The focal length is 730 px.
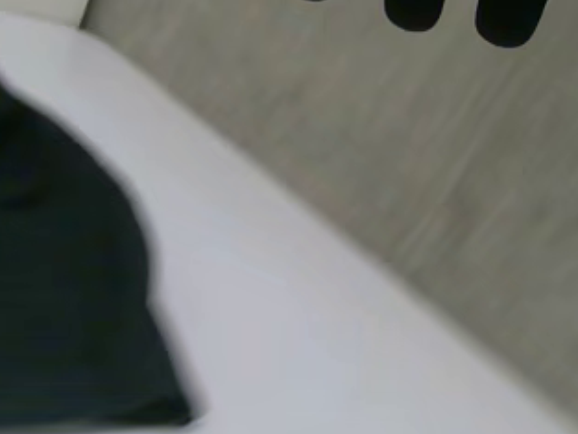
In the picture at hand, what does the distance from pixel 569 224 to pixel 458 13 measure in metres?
0.236

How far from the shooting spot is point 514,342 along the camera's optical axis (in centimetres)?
71.2

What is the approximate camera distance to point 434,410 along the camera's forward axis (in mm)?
628

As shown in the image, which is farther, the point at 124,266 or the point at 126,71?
the point at 126,71

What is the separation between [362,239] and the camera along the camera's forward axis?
805mm

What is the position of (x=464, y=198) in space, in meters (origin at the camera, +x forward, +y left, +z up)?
(0.743, -0.177, 0.018)

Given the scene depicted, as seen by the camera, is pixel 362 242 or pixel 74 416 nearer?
pixel 74 416

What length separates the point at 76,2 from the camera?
3.328 feet

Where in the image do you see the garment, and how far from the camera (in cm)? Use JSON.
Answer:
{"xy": [48, 313], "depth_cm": 45.5}

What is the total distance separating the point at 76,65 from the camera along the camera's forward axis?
2.942ft

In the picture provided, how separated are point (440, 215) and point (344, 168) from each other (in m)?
0.124

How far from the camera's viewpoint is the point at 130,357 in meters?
0.456

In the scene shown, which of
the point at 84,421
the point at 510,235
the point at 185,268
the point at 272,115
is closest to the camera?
the point at 84,421

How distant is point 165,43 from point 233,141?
0.172m

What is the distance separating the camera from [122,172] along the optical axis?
709 mm

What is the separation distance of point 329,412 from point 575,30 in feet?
1.378

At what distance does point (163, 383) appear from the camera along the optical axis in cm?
45.4

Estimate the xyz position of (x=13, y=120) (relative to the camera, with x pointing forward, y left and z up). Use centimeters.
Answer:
(63.3, 23.7, 8.2)
